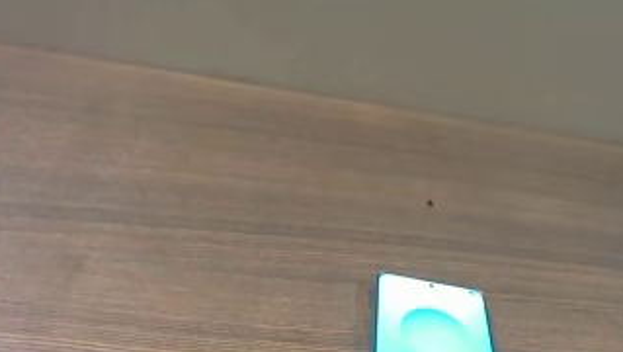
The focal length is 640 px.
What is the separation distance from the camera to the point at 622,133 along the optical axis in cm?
64.9

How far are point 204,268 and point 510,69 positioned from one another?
15.13 inches

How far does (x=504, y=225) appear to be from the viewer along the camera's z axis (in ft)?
1.55

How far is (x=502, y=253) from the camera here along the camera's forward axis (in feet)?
1.45

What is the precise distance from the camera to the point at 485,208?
0.49 m

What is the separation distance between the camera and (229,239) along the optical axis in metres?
0.41

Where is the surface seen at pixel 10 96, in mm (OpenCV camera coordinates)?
(-232, -61, 521)

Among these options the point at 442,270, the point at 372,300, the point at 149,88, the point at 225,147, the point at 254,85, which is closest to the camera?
the point at 372,300

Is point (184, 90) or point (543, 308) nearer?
point (543, 308)

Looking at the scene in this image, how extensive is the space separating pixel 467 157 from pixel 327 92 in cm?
15.5

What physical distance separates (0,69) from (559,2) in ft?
1.63

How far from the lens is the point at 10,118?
1.614 feet

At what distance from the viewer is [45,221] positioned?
0.40 metres

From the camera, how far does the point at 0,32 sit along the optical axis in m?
0.60

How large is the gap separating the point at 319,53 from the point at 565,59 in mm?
244

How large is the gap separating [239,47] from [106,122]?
152 millimetres

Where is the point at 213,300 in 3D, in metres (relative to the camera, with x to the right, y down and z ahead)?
(-0.053, 0.069, 0.359)

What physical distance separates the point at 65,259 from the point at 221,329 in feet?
0.33

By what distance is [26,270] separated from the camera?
0.36 metres

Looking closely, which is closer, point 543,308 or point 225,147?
point 543,308

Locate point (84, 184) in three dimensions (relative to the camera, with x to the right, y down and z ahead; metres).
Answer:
(-0.147, 0.006, 0.435)

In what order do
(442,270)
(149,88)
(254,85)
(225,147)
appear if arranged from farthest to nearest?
(254,85) → (149,88) → (225,147) → (442,270)
